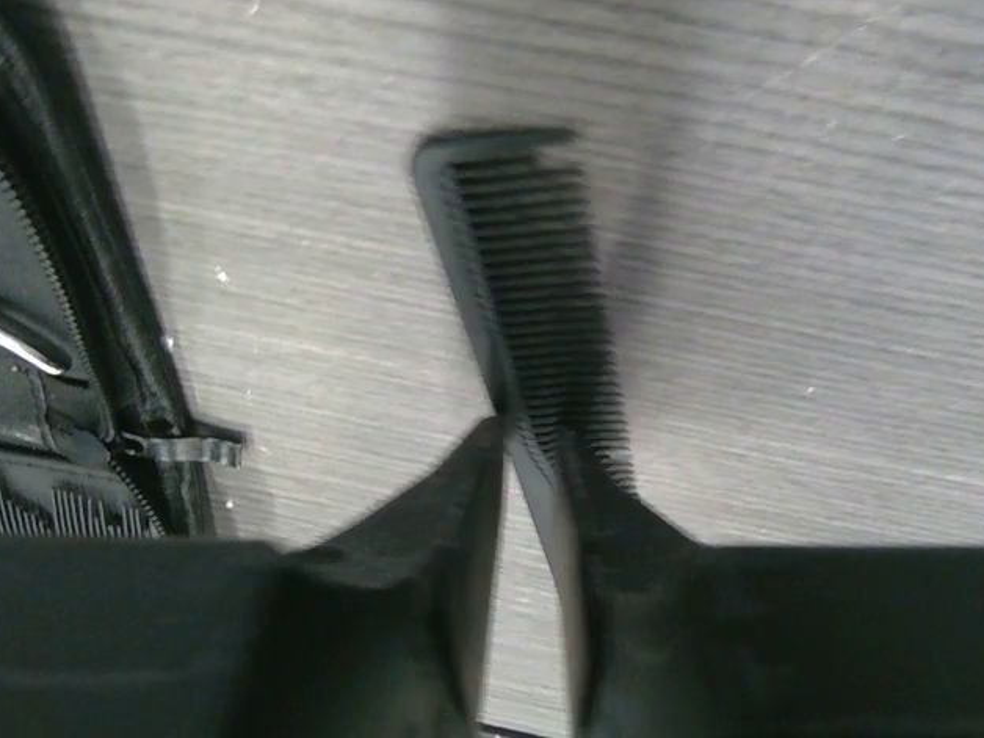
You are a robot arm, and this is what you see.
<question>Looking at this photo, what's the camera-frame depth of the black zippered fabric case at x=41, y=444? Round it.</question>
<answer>17 cm</answer>
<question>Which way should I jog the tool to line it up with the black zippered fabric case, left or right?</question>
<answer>left</answer>
